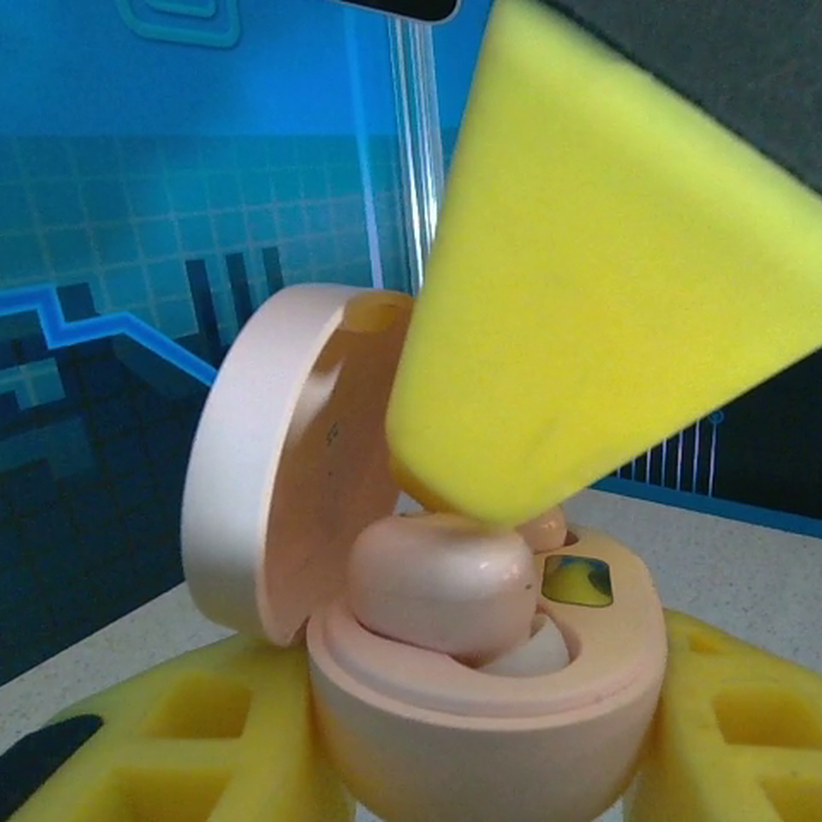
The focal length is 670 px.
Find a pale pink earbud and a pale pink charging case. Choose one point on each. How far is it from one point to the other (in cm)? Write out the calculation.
Pale pink earbud: pixel (437, 583), depth ≈ 6.7 cm
Pale pink charging case: pixel (480, 711), depth ≈ 6.3 cm
Gap in the image plane ≈ 1.2 cm
Depth gap = 6.7 - 6.3 = 0.4 cm
Straight-line distance = sqrt(gap in the image plane^2 + depth gap^2) = sqrt(1.2^2 + 0.4^2) = 1.3 cm
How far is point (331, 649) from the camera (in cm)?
7.1
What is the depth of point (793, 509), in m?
0.697
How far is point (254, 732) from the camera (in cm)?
6.8
